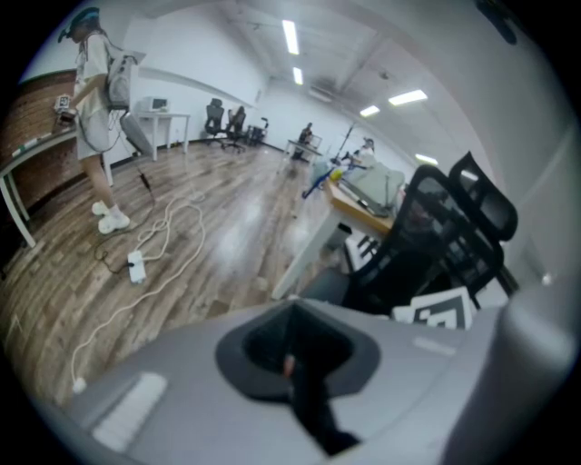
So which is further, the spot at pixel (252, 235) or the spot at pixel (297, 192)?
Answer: spot at pixel (297, 192)
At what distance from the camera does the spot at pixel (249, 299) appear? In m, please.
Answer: 0.78
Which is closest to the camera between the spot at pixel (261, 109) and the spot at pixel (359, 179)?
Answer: spot at pixel (359, 179)
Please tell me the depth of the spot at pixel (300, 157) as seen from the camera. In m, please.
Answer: 4.78
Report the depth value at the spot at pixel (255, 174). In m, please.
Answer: 2.35
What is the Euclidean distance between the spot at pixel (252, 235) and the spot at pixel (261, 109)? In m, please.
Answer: 5.86
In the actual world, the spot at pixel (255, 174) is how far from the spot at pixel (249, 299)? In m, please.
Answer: 2.19
